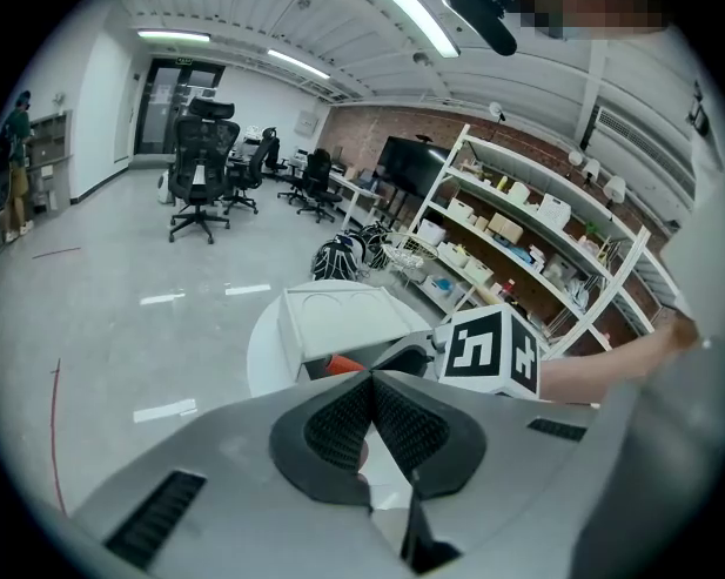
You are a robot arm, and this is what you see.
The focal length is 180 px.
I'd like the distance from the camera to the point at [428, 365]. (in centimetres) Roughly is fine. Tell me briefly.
I'd say 18 cm.
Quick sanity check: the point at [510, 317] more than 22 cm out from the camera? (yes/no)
no
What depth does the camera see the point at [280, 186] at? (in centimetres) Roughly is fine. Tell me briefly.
Close to 348 cm.
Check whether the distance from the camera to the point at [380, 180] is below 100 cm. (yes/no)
no
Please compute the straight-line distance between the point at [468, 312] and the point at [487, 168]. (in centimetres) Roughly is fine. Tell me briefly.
Just about 255 cm.
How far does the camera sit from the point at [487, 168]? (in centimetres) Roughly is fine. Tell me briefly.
Roughly 163 cm.
